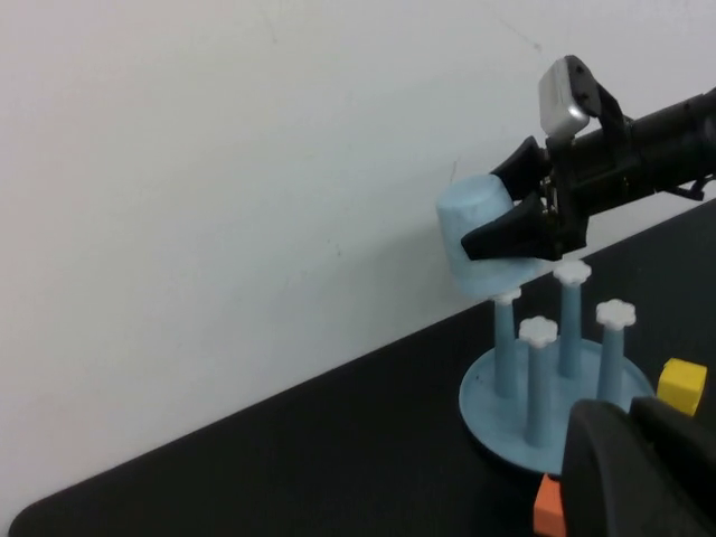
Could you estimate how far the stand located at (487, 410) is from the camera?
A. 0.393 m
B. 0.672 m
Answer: B.
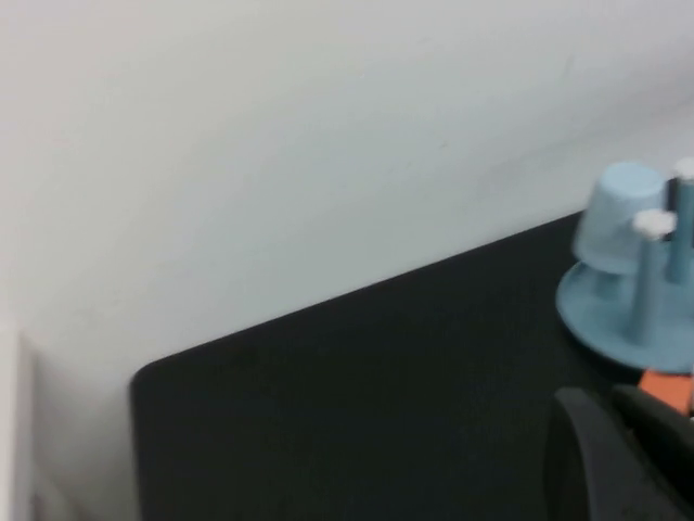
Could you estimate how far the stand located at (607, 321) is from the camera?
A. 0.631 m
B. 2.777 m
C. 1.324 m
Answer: A.
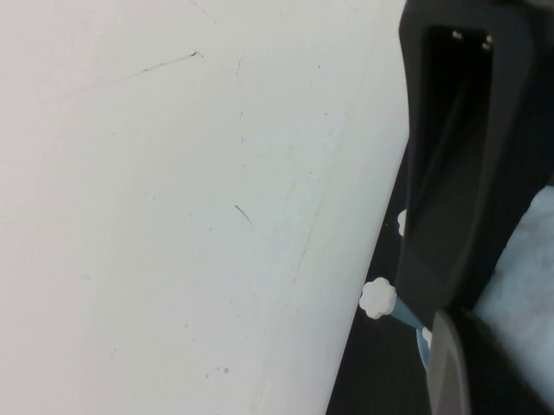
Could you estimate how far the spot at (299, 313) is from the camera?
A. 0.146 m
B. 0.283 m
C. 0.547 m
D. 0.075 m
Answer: C.
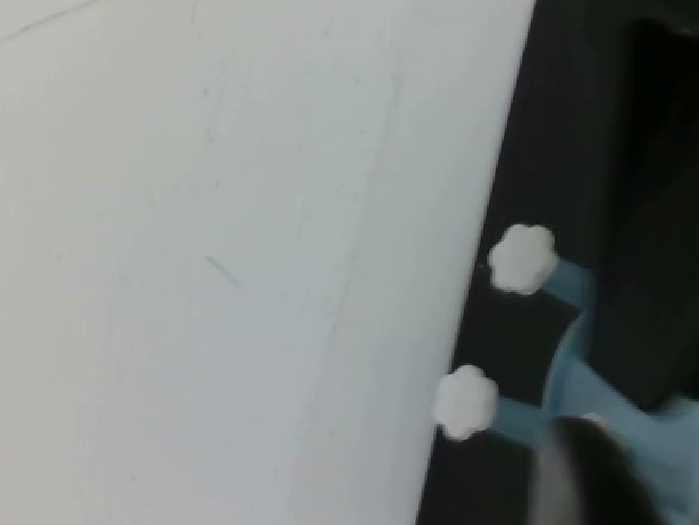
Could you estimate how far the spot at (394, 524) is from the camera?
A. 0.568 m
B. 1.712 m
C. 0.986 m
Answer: A.
